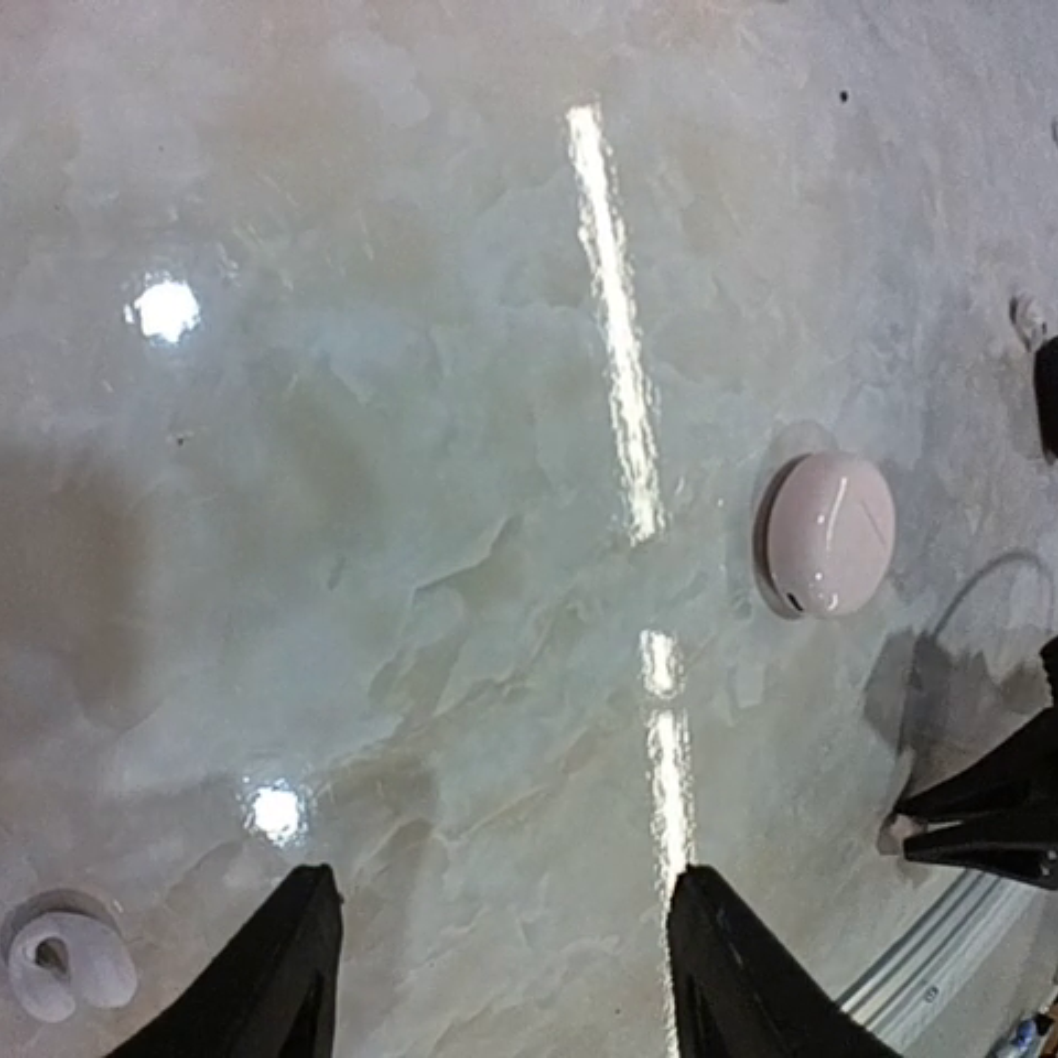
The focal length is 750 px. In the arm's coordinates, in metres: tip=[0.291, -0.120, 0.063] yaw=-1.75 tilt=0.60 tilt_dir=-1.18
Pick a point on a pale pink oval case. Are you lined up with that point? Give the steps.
Pale pink oval case: at (827, 534)
Spot straight below the gripper: (345, 739)
Error right in the picture ≈ 0.129 m
Error up in the picture ≈ 0.036 m
Picture right, in the arm's axes = (cos(yaw), sin(yaw)) = (cos(-1.75), sin(-1.75)) = (-0.178, -0.984)
Picture up, in the arm's axes = (-sin(yaw), cos(yaw)) = (0.984, -0.178)
Move = error right × picture right + error up × picture up = 0.129 × (-0.178, -0.984) + 0.036 × (0.984, -0.178) = (0.012, -0.133) m
Target = tip + move = (0.291, -0.120) + (0.012, -0.133) = (0.303, -0.253) m
Length of the move = √(0.012² + (-0.133)²) = 0.134 m
Lined up (within 0.02 m)? 0.134 ≥ 0.02, so no
